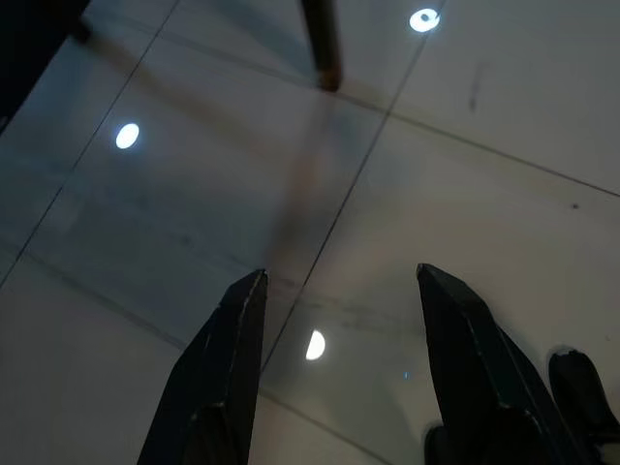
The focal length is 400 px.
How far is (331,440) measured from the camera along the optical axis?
2.054 feet

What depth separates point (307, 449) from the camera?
628 millimetres

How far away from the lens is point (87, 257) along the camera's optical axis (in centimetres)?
80.6

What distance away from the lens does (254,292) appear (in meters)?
0.102

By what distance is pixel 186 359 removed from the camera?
0.077 m

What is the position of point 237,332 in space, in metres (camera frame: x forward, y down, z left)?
(0.082, 0.021, 0.016)

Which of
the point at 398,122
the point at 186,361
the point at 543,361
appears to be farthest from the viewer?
the point at 398,122

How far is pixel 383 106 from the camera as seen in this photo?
2.475ft

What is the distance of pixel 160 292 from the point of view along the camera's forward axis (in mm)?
779

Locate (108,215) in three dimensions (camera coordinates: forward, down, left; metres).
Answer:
(0.814, -0.033, 0.424)

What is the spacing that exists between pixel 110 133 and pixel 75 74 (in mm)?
169

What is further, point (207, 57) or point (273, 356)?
point (207, 57)

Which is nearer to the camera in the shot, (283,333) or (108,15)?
(283,333)

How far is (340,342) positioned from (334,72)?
0.476 meters

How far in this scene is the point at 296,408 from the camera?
64.4 centimetres

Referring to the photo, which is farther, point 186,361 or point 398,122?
point 398,122

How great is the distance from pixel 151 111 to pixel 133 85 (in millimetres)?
74

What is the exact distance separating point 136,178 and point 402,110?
0.544m

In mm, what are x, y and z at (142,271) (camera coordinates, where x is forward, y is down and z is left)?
(792, 79, 345)

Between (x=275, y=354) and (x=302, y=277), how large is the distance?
13.7 centimetres

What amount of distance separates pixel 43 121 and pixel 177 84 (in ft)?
1.008

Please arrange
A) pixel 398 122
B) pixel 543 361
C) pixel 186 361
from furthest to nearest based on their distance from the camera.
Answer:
pixel 398 122, pixel 543 361, pixel 186 361

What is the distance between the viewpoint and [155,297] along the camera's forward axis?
0.778 meters
